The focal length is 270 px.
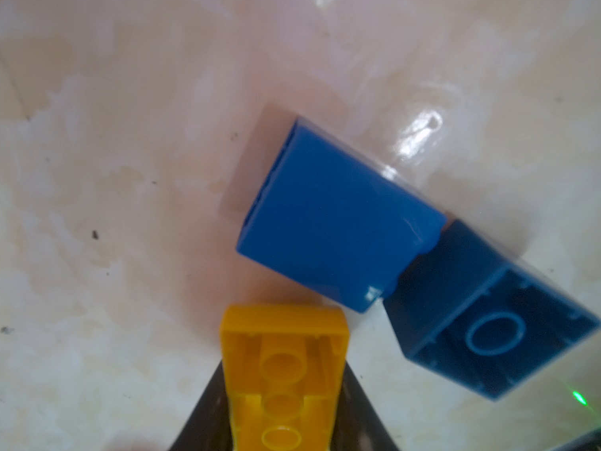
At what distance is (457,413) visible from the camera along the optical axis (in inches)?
4.79

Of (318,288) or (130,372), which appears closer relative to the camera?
(318,288)

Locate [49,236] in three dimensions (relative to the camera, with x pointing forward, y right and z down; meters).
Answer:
(0.076, -0.078, 0.003)

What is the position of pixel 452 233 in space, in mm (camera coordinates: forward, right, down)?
(73, 39, 2)

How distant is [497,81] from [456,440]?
14.2 cm

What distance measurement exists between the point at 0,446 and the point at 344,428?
17.8 centimetres

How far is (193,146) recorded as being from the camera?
0.067 m

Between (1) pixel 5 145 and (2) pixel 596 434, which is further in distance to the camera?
(2) pixel 596 434

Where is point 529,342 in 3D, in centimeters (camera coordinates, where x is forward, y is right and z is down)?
(7.4, 5.8, 2.8)

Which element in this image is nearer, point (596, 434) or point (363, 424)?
point (363, 424)

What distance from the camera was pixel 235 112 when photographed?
0.210ft

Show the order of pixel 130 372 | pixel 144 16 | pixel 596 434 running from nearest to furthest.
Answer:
pixel 144 16 → pixel 130 372 → pixel 596 434

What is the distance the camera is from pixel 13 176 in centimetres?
6.8

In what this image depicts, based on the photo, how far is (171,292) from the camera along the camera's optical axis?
0.088 m

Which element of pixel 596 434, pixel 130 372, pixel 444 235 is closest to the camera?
pixel 444 235

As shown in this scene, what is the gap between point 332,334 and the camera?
2.90 inches

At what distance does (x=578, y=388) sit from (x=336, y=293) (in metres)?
0.118

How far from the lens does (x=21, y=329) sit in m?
0.093

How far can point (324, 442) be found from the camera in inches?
3.30

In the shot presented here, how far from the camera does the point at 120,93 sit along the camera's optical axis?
0.198 ft

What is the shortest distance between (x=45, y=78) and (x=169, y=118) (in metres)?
0.030

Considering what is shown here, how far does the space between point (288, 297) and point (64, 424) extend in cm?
12.8

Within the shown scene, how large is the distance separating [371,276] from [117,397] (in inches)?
4.74
